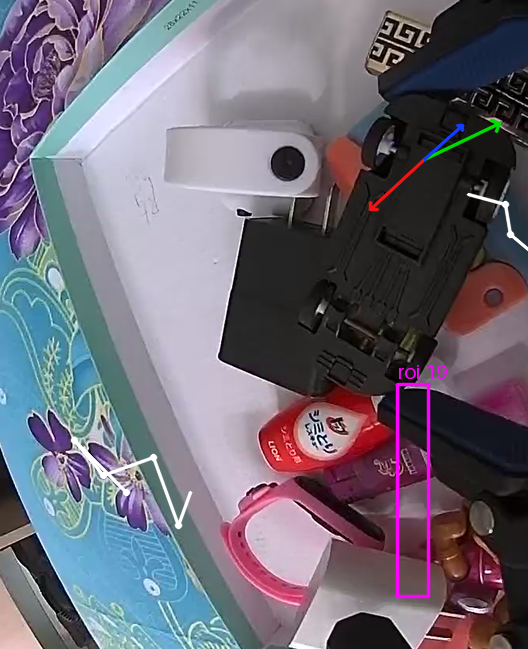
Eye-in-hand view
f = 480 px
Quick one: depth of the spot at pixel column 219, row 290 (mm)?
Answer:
198
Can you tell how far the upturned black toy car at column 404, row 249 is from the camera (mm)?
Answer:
107
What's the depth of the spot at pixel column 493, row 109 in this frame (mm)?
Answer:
112
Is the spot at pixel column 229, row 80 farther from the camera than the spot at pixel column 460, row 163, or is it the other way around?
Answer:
spot at pixel column 229, row 80
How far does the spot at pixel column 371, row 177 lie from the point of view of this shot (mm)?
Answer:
107
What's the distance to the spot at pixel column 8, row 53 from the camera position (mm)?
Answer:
250
